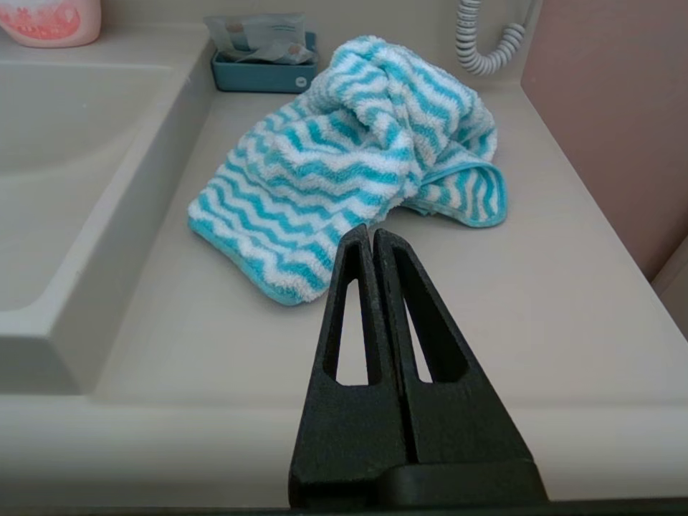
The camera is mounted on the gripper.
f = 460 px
How far is the turquoise-and-white zigzag towel at x=355, y=165 from where the picture was taken? If something is missing from the image, reply "null".
The camera is 30.1 cm from the turquoise-and-white zigzag towel at x=355, y=165.
Depth estimate for point x=584, y=429, please.
That's 26.1 cm.
